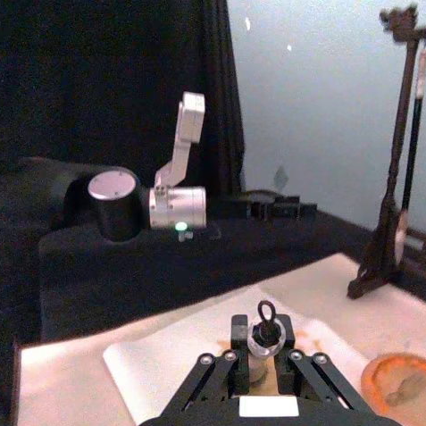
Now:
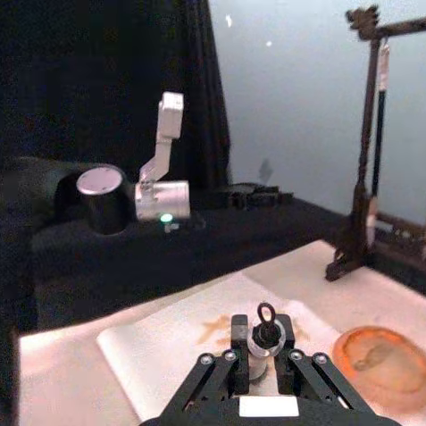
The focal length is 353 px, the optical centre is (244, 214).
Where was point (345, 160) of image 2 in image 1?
[367, 170]
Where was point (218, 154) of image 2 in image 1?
[231, 160]
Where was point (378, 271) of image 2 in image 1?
[406, 290]
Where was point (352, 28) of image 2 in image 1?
[386, 29]
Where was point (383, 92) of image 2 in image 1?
[420, 99]
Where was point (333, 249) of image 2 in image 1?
[357, 265]
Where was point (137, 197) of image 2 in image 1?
[152, 204]
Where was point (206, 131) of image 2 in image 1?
[220, 136]
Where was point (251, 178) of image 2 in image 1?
[265, 185]
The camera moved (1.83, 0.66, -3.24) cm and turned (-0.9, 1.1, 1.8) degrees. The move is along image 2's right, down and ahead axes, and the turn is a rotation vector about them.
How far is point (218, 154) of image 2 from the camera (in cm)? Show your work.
Same point in image 1: (231, 160)
Lens distortion: small
With the camera's turn undone = (231, 160) rotated by (0.9, -1.1, -1.8) degrees = (222, 155)
Parallax in x = 222 - 218 = 4 px, too small to triangulate
Estimated depth ~ 115.4 cm
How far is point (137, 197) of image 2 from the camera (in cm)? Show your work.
Same point in image 1: (152, 204)
Lens distortion: small
With the camera's turn undone = (152, 204) rotated by (0.9, -1.1, -1.8) degrees = (144, 201)
Parallax in x = 144 - 137 = 7 px, too small to triangulate
Estimated depth ~ 48.8 cm
